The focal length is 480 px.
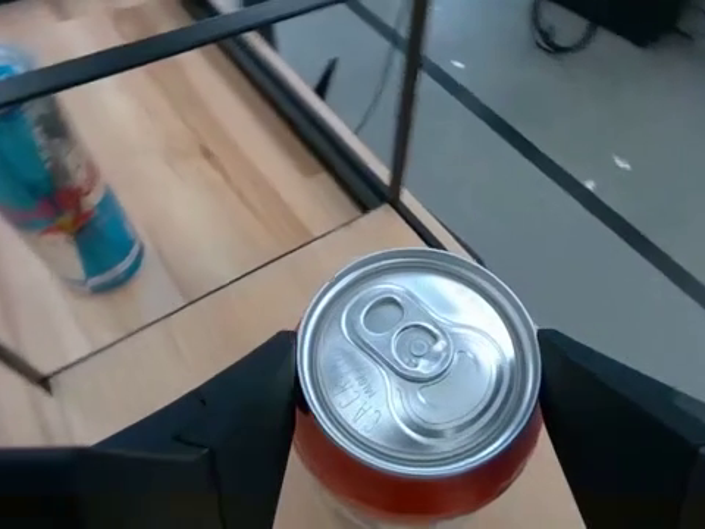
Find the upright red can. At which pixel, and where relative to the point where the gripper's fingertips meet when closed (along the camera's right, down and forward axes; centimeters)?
(417, 385), offset (-0.2, 0.8, -0.6)

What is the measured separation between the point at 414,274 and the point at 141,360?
6.51 inches

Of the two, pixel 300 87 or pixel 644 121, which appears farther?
pixel 644 121

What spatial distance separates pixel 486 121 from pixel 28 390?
5.291ft

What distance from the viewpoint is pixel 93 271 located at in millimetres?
286

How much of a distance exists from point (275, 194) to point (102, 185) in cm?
11.2

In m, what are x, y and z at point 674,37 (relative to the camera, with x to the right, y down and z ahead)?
(1.412, -0.994, 1.973)

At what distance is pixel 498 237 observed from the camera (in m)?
1.353

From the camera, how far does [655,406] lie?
0.066 metres

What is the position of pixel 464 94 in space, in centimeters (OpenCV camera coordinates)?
(41.0, -61.6, 169.6)

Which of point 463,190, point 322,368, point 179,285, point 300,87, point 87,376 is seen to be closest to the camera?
point 322,368

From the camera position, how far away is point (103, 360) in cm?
22.8

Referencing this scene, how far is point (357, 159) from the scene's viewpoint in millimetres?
338

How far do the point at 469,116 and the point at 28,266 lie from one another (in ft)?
5.091

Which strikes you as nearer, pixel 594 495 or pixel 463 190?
pixel 594 495

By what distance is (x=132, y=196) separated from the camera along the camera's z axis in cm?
33.7

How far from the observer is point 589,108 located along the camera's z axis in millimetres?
1692

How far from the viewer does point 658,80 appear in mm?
1804
